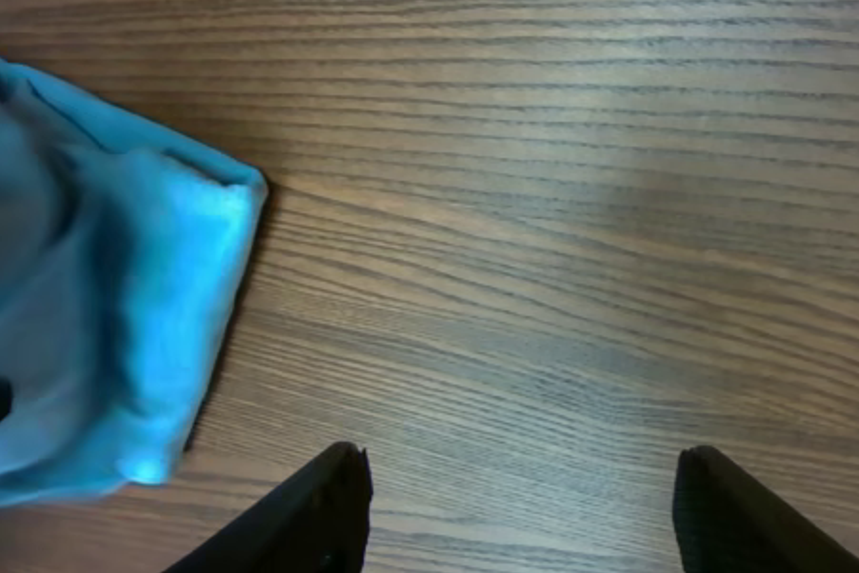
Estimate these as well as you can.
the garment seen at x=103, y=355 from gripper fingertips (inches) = 12
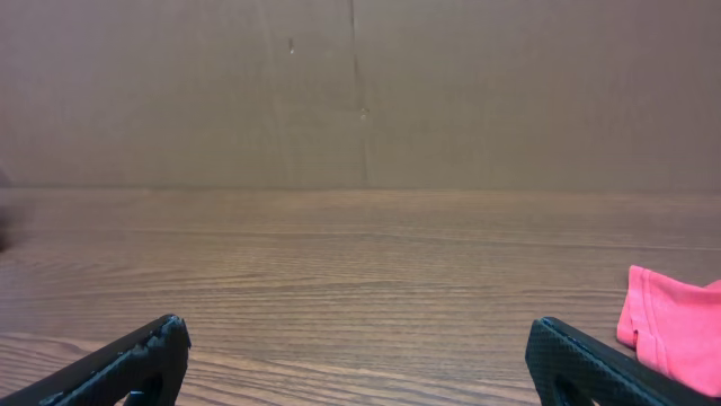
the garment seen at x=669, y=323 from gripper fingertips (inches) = 14
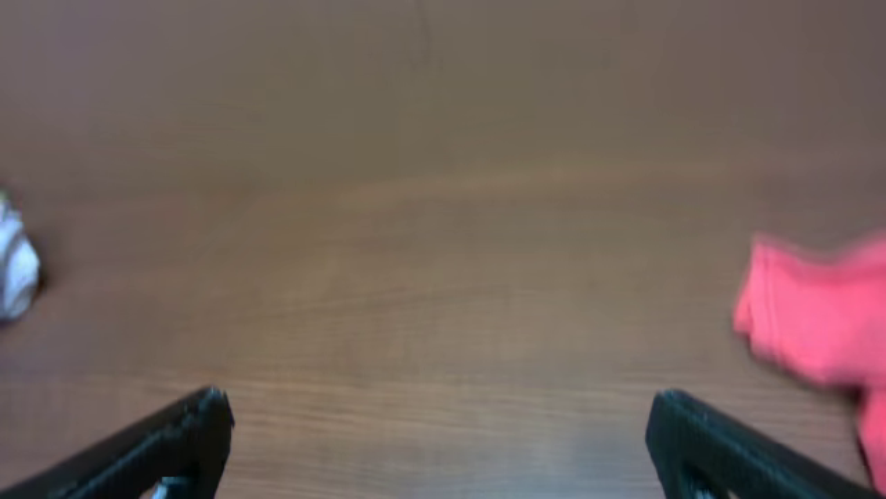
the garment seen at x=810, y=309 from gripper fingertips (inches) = 15
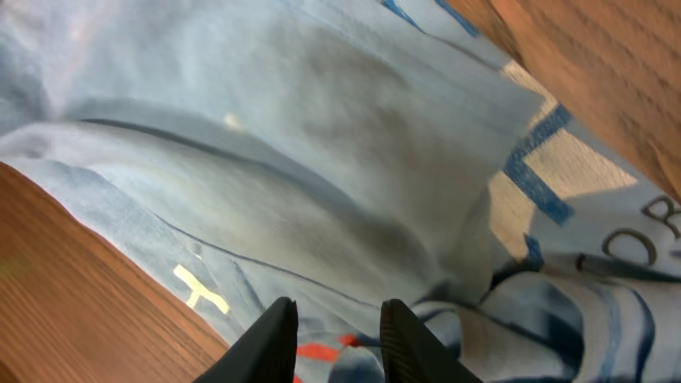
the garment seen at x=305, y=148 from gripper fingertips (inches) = 2
